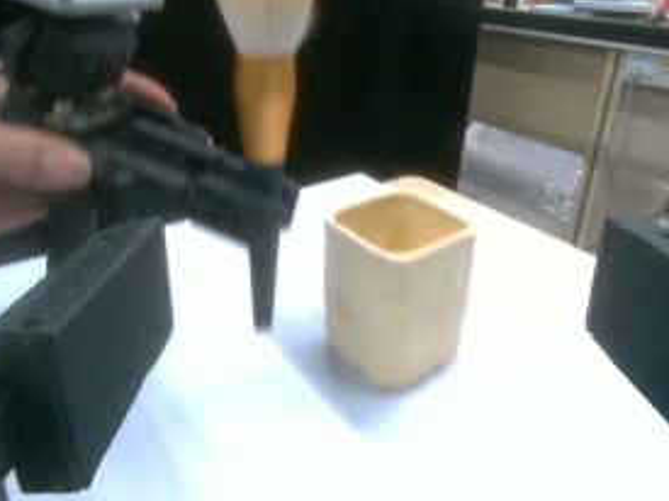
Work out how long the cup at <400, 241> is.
About 137 mm.
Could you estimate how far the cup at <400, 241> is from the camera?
About 405 mm.
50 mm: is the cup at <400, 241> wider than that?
Yes.
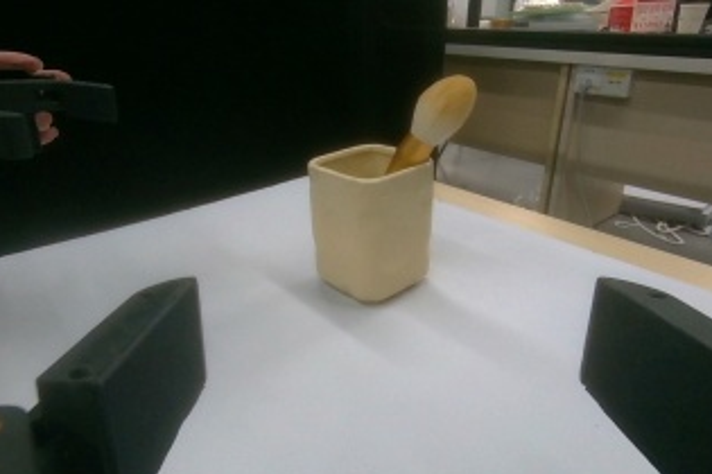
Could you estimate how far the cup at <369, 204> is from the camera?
About 361 mm.
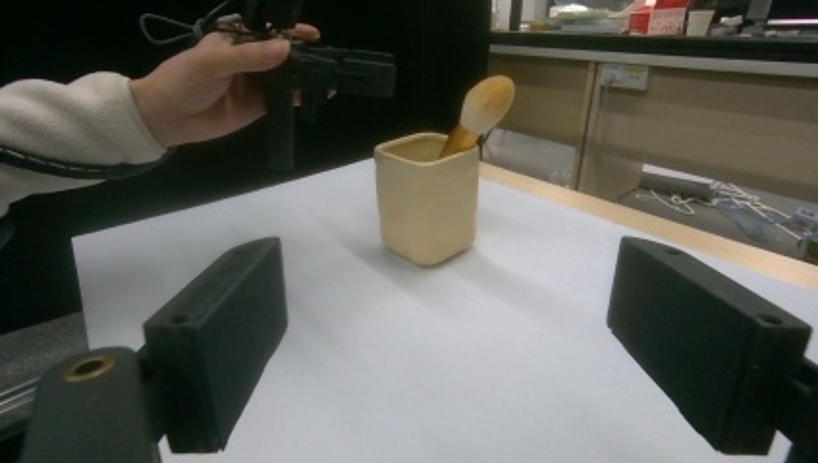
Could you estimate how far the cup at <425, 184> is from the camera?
About 368 mm.
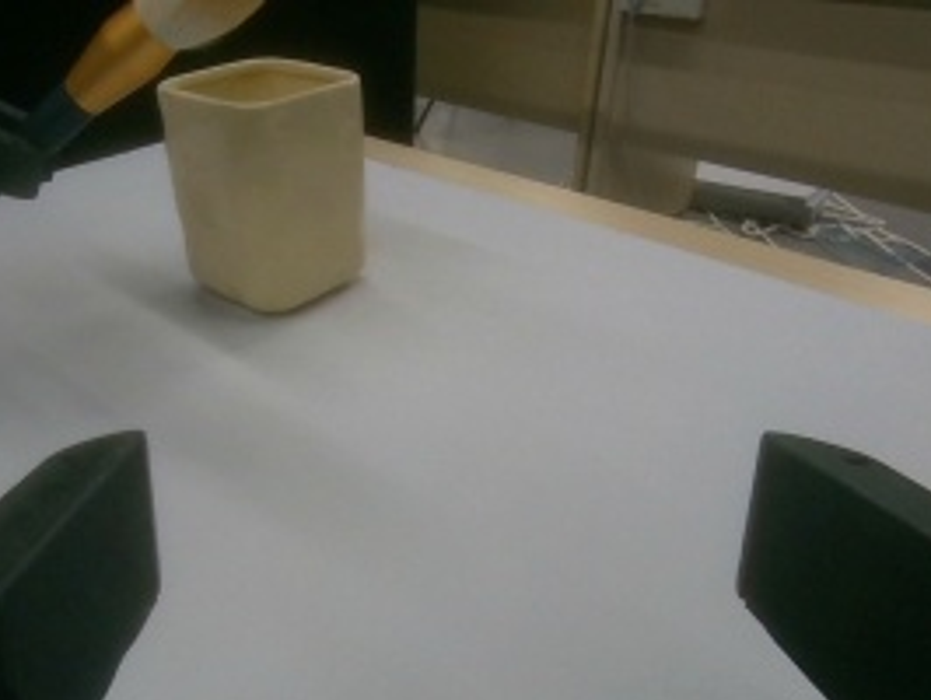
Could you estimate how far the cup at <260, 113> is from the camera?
About 338 mm.
